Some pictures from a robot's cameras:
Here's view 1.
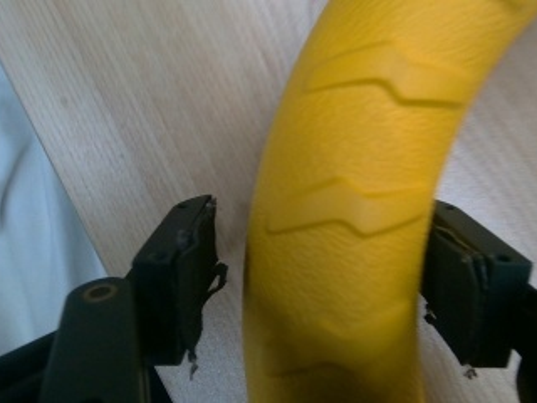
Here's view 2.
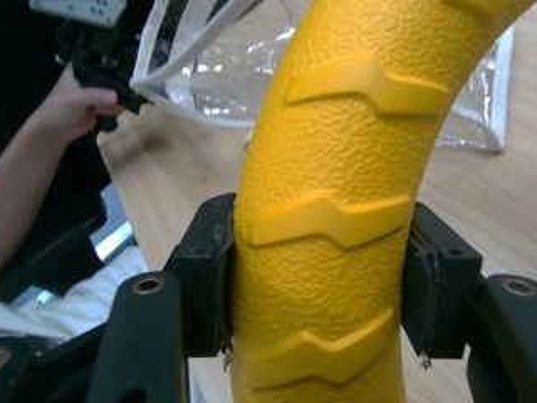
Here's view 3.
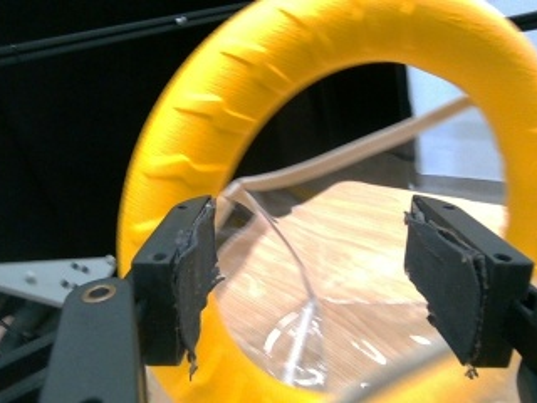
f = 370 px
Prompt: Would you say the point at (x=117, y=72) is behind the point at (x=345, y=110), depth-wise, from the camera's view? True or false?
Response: false

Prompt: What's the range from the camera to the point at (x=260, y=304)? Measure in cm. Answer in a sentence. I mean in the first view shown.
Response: From the lens, the point at (x=260, y=304) is about 6.6 cm away.

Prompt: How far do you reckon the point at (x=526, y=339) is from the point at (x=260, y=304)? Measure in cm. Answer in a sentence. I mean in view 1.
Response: In the real scene, the point at (x=526, y=339) and the point at (x=260, y=304) are separated by 4.8 cm, point to point.

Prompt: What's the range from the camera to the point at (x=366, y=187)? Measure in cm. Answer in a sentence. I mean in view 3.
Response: Relative to the camera, the point at (x=366, y=187) sits at a depth of 62.8 cm.

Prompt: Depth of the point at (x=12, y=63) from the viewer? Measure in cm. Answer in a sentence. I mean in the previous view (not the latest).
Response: The depth of the point at (x=12, y=63) is 109.6 cm.

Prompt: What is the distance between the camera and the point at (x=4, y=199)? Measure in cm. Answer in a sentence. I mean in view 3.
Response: Seen from the camera, the point at (x=4, y=199) lies at a depth of 99.8 cm.

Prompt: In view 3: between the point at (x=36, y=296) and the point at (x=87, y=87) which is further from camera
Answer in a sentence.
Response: Between the point at (x=36, y=296) and the point at (x=87, y=87), the one lying at greater depth is the point at (x=87, y=87).

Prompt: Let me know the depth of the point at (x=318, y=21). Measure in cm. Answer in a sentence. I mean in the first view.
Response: The point at (x=318, y=21) has a depth from the camera of 7.9 cm.

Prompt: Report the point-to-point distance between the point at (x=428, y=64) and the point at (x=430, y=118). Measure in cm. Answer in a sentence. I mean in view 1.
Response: The vector from the point at (x=428, y=64) to the point at (x=430, y=118) has a length of 1.0 cm.

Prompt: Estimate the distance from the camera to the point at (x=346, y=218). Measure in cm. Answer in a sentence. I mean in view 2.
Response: Seen from the camera, the point at (x=346, y=218) lies at a depth of 6.6 cm.

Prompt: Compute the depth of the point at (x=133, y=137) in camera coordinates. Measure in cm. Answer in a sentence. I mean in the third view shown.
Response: Along the camera's viewing axis, the point at (x=133, y=137) is 118.0 cm out.

